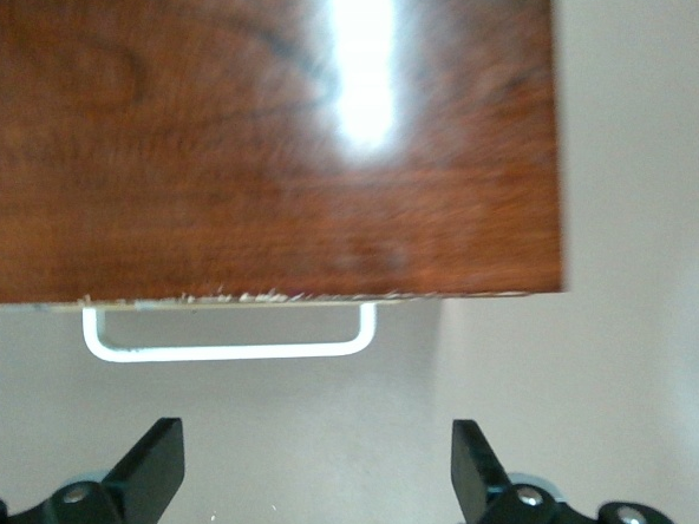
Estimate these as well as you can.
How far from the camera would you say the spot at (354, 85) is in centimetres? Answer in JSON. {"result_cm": 22.1}
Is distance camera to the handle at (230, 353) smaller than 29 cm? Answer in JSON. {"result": false}
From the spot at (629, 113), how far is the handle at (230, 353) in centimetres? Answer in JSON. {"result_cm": 46.0}
